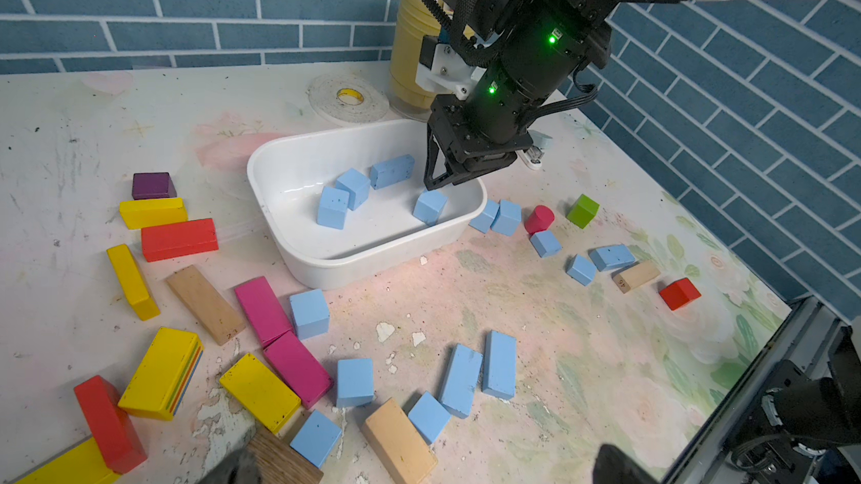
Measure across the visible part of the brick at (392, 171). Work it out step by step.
True span ≈ 6.2 cm
Edge pixels: (370, 178), (414, 165)
Span in pixels = √((414 − 370)² + (178 − 165)²) = 46 px
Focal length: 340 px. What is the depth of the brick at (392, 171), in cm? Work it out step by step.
Distance from the camera = focal length × true span ÷ span in pixels = 340 × 6.2 ÷ 46 = 45.8 cm
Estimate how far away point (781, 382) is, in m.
0.440
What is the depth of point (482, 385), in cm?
33.8
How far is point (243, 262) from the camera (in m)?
0.343
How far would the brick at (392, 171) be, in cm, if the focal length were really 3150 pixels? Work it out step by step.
Distance from the camera = focal length × true span ÷ span in pixels = 3150 × 6.2 ÷ 46 = 424.6 cm
